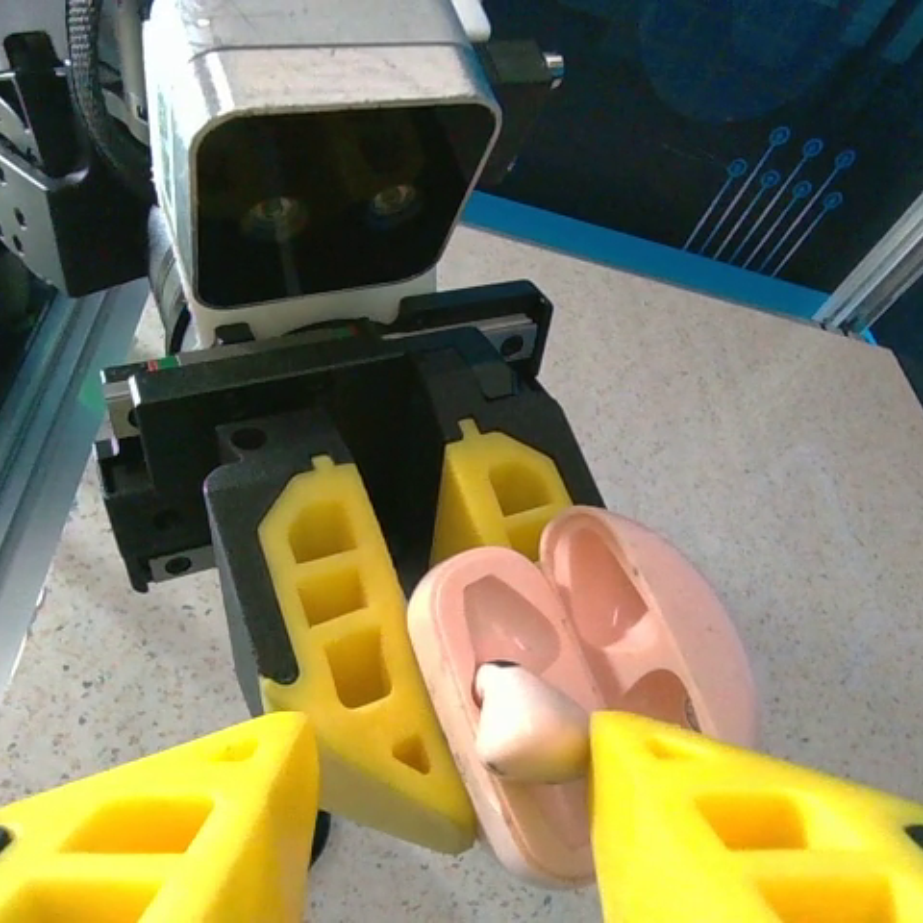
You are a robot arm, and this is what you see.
- The pink charging case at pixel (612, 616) is on the left or the right of the end effector?
[A] left
[B] right
- B
- Estimate how much forward motion is left before the fingertips come level with the pink charging case.
[A] 1.2 cm
[B] 2.3 cm
- B
- whats the distance gripper tips -> the earbud
[A] 1.1 cm
[B] 4.4 cm
[C] 2.2 cm
[D] 8.7 cm
- A
